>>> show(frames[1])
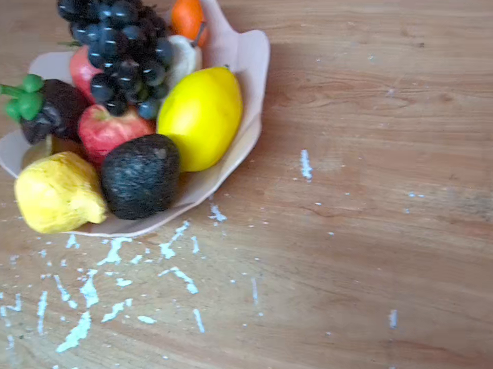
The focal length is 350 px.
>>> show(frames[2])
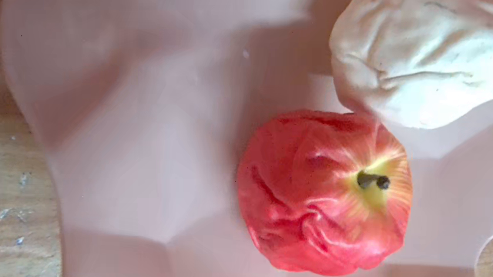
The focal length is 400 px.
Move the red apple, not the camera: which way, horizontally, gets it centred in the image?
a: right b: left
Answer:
b
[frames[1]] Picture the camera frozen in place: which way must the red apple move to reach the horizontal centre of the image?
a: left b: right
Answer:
b
